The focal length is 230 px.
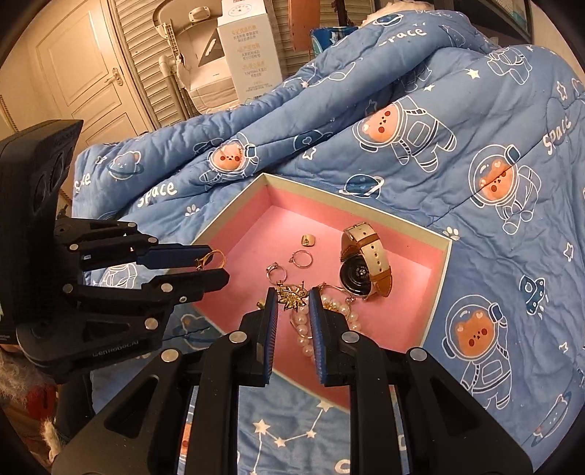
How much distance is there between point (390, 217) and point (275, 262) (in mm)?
115

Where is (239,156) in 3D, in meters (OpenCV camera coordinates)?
(-0.068, -0.104, 0.276)

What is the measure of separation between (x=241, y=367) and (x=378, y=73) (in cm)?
29.8

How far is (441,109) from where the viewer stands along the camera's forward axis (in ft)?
0.516

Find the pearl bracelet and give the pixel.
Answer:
[302, 329]

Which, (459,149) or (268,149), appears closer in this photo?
(459,149)

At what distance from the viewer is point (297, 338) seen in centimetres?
16.9

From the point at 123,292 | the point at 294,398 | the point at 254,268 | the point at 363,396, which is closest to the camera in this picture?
the point at 363,396

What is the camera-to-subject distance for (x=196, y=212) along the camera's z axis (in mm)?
273

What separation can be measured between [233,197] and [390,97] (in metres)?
0.263

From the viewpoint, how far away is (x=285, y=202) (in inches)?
9.90

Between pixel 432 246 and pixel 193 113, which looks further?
pixel 193 113

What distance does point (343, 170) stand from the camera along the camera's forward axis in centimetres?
26.1

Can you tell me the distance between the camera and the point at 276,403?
13.9cm

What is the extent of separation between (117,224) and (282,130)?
8.19 inches

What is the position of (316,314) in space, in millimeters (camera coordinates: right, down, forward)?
(11, 35, 97)

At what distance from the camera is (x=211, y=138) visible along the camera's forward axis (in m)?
0.278

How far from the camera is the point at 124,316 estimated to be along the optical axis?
8.1 centimetres
